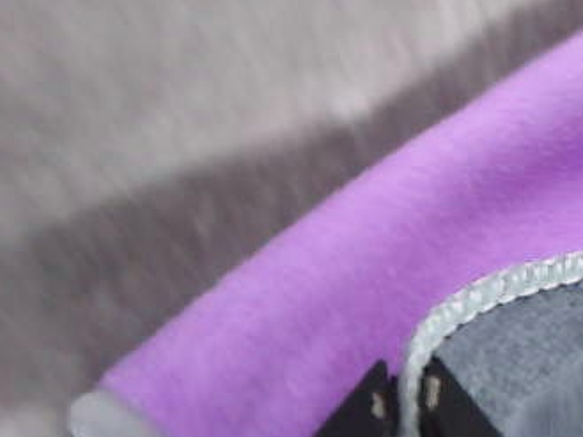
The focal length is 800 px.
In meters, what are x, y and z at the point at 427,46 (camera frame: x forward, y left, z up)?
(0.186, -0.032, 0.040)

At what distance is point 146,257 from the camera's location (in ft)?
0.496

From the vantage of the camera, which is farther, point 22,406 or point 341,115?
point 341,115

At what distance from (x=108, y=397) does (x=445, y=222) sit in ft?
0.254

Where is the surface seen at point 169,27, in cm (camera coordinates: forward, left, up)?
(15.1, 2.2, 3.5)

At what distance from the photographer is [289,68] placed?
165 millimetres

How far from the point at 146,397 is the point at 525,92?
0.115 metres

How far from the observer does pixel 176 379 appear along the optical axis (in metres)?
0.146

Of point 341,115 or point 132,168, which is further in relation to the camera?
point 341,115

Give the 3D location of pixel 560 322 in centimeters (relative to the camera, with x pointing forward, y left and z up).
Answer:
(18.9, -6.5, -2.6)

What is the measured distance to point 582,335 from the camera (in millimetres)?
197

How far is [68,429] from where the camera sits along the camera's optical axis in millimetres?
145

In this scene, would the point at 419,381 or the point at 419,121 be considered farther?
the point at 419,121

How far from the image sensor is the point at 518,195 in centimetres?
18.6

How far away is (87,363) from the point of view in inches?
5.77

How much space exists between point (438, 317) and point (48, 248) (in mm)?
68

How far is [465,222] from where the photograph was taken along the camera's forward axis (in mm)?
178

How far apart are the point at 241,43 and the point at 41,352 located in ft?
0.220

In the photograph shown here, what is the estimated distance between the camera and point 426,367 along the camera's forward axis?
0.118 meters

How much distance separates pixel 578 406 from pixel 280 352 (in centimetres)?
9.6

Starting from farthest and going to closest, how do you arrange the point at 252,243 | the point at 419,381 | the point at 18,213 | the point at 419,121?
1. the point at 419,121
2. the point at 252,243
3. the point at 18,213
4. the point at 419,381

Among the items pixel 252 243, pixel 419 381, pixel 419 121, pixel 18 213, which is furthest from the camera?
pixel 419 121

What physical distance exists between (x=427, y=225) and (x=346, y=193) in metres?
0.019
